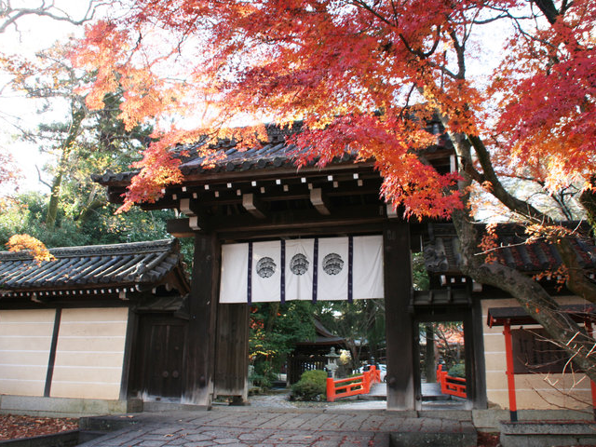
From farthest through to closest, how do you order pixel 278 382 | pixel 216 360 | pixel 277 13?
pixel 278 382, pixel 216 360, pixel 277 13

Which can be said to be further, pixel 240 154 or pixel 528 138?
pixel 240 154

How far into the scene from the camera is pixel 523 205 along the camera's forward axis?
15.5 ft

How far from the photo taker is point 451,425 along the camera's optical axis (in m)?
6.42

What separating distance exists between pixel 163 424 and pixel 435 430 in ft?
13.0

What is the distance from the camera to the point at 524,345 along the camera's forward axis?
6.00 m

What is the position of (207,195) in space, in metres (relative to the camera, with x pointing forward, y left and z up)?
(8.51, 1.69, 0.53)

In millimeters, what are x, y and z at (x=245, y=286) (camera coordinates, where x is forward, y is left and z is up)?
(8822, 1015, -1217)

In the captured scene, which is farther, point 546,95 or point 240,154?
point 240,154

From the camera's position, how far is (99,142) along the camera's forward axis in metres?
19.8

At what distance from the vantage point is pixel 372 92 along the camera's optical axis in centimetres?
510

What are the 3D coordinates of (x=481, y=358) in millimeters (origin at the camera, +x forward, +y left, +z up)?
(7092, -2899, -2119)

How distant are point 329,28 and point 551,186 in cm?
282

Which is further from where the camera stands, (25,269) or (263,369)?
(263,369)

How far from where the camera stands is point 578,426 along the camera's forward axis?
16.6ft

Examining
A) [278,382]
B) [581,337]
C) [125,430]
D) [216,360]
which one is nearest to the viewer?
[581,337]

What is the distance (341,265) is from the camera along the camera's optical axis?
8.33 m

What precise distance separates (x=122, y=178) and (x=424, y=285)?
13.8 m

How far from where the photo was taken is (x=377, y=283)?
26.5ft

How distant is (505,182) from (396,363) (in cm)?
1374

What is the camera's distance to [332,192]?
26.0 feet

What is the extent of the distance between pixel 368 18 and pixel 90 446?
19.7 ft

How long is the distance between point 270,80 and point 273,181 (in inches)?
98.7
